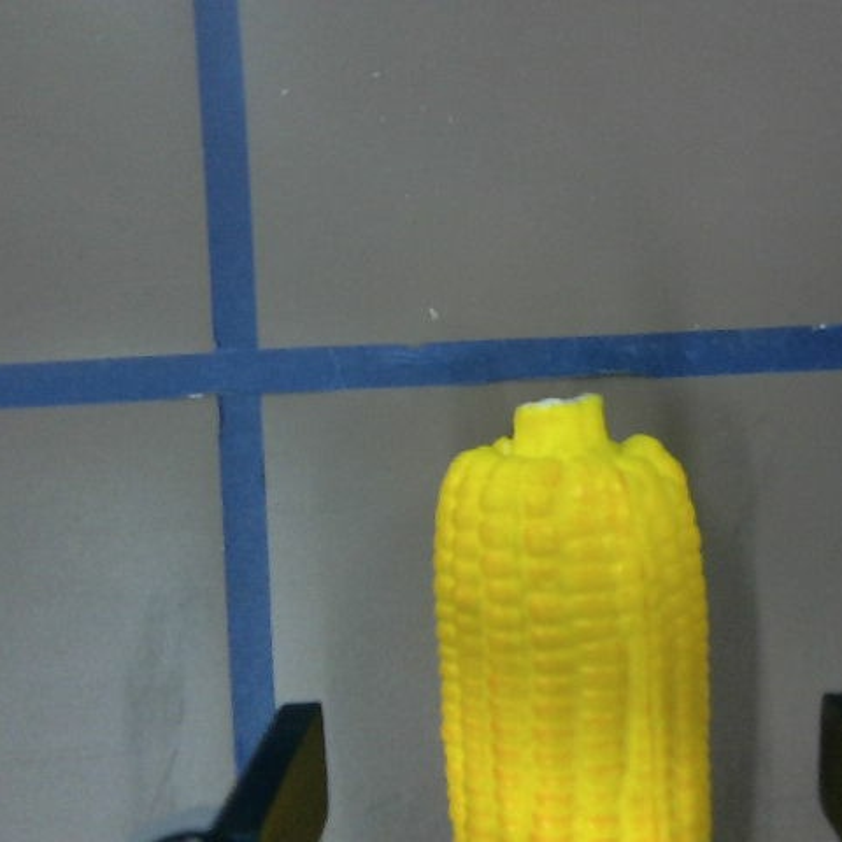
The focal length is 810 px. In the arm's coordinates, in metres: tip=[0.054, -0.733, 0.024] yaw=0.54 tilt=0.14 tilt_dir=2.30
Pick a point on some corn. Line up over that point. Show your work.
Corn: pixel (570, 588)
Where the gripper would land: (567, 717)
Offset right in the picture ≈ 0.001 m
Offset up in the picture ≈ 0.029 m
Picture right, in the arm's axes = (cos(yaw), sin(yaw)) = (cos(0.54), sin(0.54)) = (0.858, 0.514)
Picture up, in the arm's axes = (-sin(yaw), cos(yaw)) = (-0.514, 0.858)
Move = offset right * picture right + offset up * picture up = 0.001 * (0.858, 0.514) + 0.029 * (-0.514, 0.858) = (-0.014, 0.025) m
Target = tip + move = (0.054, -0.733) + (-0.014, 0.025) = (0.040, -0.708) m
Distance to move = sqrt((-0.014)^2 + 0.025^2) = 0.029 m
Lined up before moving (within 0.02 m)? 0.029 >= 0.02, so no
